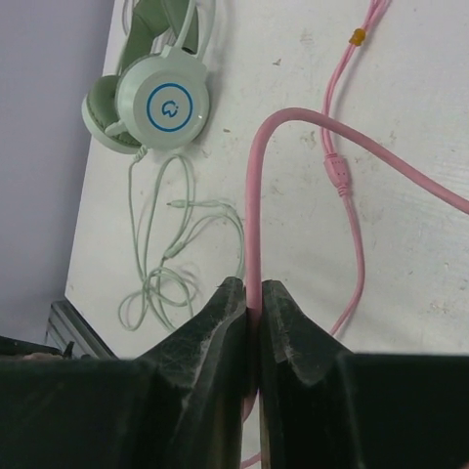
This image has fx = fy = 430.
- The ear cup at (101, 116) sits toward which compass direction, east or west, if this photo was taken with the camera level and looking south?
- east
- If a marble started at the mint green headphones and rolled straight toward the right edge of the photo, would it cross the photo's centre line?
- yes
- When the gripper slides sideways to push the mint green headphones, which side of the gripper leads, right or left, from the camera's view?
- left
